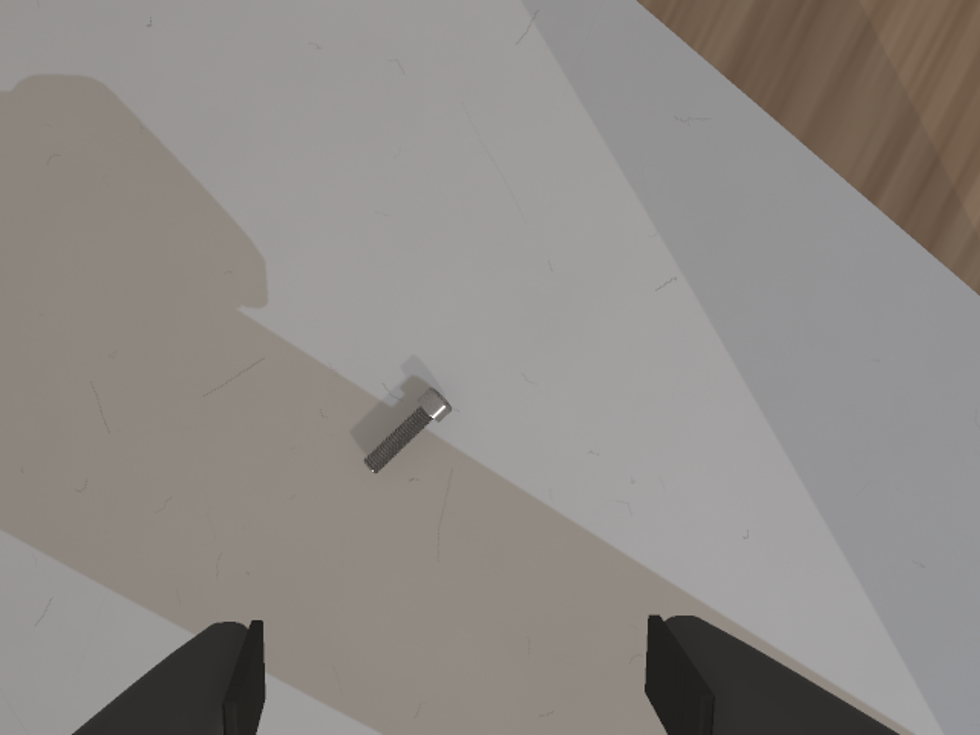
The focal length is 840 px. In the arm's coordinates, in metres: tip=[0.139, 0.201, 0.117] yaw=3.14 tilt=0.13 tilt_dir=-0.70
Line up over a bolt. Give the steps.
Bolt: at (409, 429)
Where the gripper would land: (463, 487)
Offset right in the picture: about -0.016 m
Offset up in the picture: about 0.019 m
Picture right, in the arm's axes = (cos(yaw), sin(yaw)) = (cos(3.14), sin(3.14)) = (-1.000, 0.002)
Picture up, in the arm's axes = (-sin(yaw), cos(yaw)) = (-0.002, -1.000)
Move = offset right * picture right + offset up * picture up = -0.016 * (-1.000, 0.002) + 0.019 * (-0.002, -1.000) = (0.016, -0.019) m
New position = tip + move = (0.139, 0.201) + (0.016, -0.019) = (0.155, 0.182) m
Length of the move = sqrt(0.016^2 + (-0.019)^2) = 0.025 m
Lined up before moving (within 0.02 m)? 0.025 >= 0.02, so no
